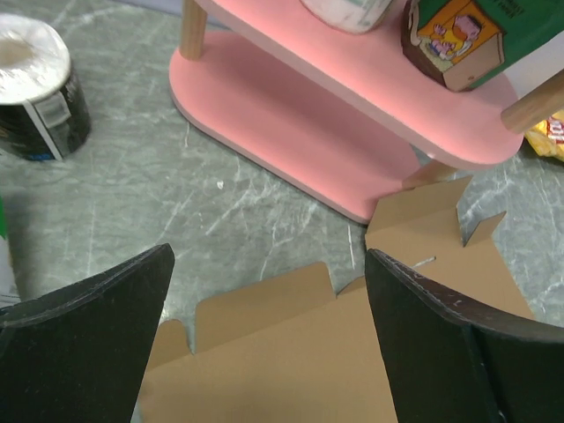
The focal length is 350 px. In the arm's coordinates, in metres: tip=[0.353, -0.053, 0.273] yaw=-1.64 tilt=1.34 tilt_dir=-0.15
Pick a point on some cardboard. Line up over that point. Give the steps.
Cardboard: pixel (288, 352)
Spot straight below the gripper: (197, 325)
Offset right in the picture ≈ 0.105 m
Offset up in the picture ≈ -0.021 m
Picture right, in the arm's axes = (cos(yaw), sin(yaw)) = (cos(-1.64), sin(-1.64)) = (-0.069, -0.998)
Picture up, in the arm's axes = (-sin(yaw), cos(yaw)) = (0.998, -0.069)
Move = offset right × picture right + offset up × picture up = 0.105 × (-0.069, -0.998) + (-0.021) × (0.998, -0.069) = (-0.028, -0.103) m
New position = tip + move = (0.353, -0.053) + (-0.028, -0.103) = (0.325, -0.156) m
Length of the move = √((-0.028)² + (-0.103)²) = 0.107 m
Lined up to begin with (within 0.02 m)? 0.107 ≥ 0.02, so no
